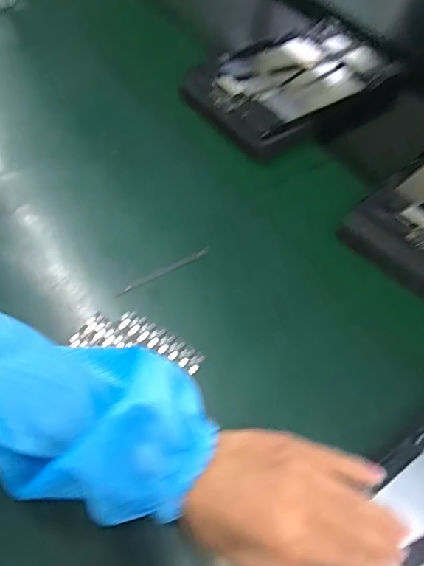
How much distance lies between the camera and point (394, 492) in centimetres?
27.0

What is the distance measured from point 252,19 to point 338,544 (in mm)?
1250

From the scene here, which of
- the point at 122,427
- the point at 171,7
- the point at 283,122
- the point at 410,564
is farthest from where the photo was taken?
the point at 171,7

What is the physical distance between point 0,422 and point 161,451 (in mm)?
92

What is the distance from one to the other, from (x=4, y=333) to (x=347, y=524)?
8.97 inches

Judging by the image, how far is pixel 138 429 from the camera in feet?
0.735

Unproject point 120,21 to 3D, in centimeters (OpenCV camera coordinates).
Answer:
(-23.8, -66.7, 114.2)

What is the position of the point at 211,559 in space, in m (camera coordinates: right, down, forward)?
(-0.001, 0.179, 0.261)

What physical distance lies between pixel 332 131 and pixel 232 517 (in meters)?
0.463

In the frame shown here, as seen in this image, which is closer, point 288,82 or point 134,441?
point 134,441

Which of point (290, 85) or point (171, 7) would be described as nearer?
point (290, 85)

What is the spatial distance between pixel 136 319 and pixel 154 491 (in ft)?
0.518

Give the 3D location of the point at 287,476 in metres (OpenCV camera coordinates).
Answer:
(0.041, 0.106, 0.227)

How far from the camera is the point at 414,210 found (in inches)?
16.75

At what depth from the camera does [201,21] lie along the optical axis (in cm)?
118.3

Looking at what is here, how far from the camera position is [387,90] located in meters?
0.554

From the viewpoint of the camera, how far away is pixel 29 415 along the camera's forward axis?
0.230m

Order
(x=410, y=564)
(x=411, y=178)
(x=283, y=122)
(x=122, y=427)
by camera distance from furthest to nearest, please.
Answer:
(x=283, y=122)
(x=411, y=178)
(x=410, y=564)
(x=122, y=427)

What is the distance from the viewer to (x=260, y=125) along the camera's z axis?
0.492 m

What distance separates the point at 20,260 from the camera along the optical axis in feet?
1.274

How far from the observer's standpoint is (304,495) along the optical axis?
0.218 metres

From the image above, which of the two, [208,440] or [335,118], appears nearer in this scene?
[208,440]

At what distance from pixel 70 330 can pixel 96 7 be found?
103.7 cm
